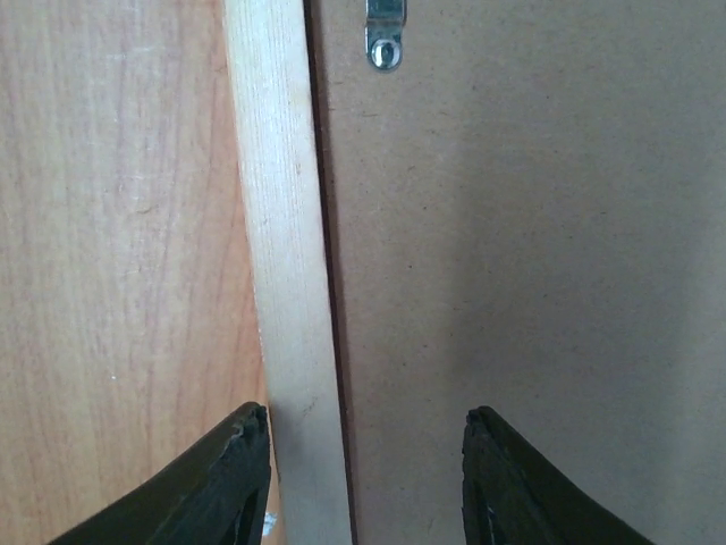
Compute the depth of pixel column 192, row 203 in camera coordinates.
Approximately 0.104 m.
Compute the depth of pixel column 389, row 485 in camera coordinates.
Approximately 0.125 m.
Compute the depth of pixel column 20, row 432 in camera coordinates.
Approximately 0.109 m.
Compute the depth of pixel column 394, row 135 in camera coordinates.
Approximately 0.106 m.
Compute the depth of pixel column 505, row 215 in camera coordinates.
Approximately 0.113 m.
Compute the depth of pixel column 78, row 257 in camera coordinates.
Approximately 0.103 m.
